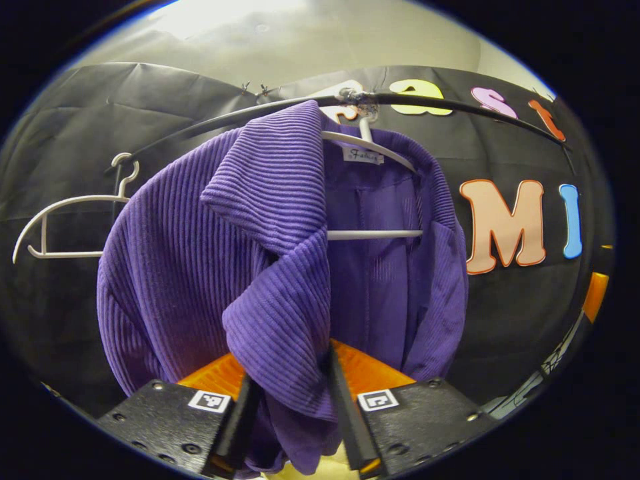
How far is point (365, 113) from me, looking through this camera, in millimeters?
Depth: 185 mm.

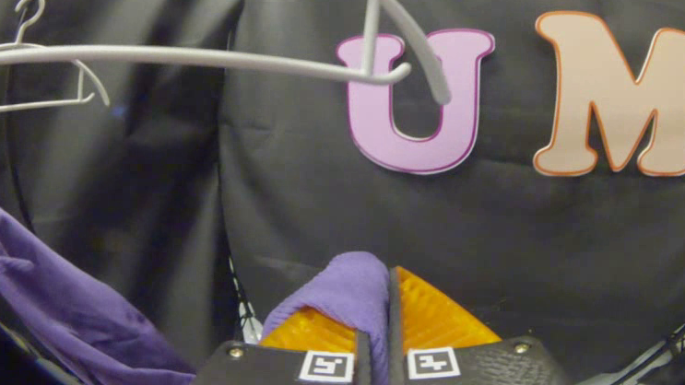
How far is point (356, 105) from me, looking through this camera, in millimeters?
Depth: 557 mm.

